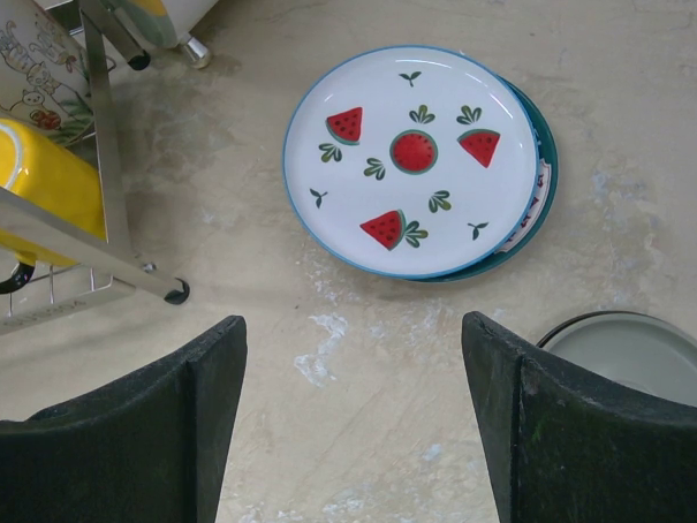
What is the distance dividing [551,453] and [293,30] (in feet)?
1.567

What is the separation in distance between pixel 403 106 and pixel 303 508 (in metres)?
0.335

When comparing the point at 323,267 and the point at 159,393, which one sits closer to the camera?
the point at 159,393

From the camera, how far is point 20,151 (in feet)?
0.975

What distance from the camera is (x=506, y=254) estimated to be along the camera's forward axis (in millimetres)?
344

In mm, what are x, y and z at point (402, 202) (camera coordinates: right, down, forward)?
(44, -48, 369)

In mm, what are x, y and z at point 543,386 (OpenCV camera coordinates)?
(37, 24, 85)

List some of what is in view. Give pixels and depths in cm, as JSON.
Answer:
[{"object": "watermelon plate", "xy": [414, 159], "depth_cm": 37.8}, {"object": "teal plate", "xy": [550, 158], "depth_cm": 35.8}, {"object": "grey plate", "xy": [641, 357], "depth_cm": 31.5}]

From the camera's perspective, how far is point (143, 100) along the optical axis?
1.534 ft

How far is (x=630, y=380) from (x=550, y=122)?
0.728ft

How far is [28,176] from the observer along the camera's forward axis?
0.295 metres

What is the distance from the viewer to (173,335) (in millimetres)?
393

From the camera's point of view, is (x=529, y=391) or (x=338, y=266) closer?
(x=529, y=391)

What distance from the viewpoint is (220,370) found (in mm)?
121

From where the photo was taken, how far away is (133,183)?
44.1cm

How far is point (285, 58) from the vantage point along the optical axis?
455mm

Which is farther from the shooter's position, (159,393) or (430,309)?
(430,309)

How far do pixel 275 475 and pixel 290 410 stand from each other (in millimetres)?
50
